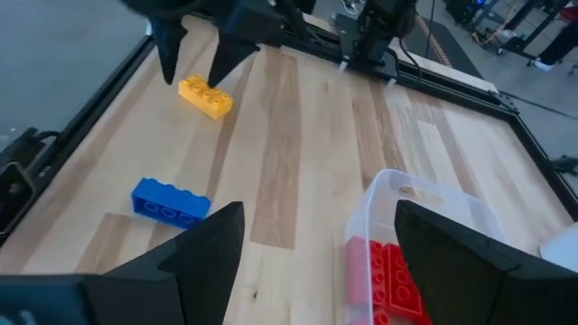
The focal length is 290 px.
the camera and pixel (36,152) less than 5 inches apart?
no
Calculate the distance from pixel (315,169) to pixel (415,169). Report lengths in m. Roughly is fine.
approx 0.17 metres
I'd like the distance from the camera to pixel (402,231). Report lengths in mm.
Somewhere near 98 millimetres.
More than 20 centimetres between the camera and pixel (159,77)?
yes
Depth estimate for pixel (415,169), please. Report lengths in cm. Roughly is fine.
Its depth is about 44 centimetres.
